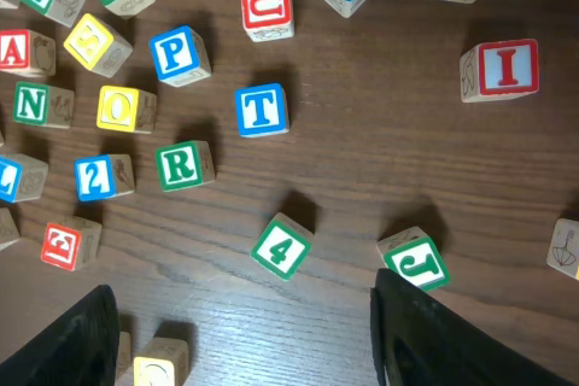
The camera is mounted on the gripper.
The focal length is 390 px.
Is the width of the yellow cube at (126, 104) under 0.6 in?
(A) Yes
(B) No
(B)
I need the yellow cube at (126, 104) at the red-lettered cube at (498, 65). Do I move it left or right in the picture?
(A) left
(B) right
(B)
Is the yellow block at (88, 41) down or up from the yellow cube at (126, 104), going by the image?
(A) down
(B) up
(B)
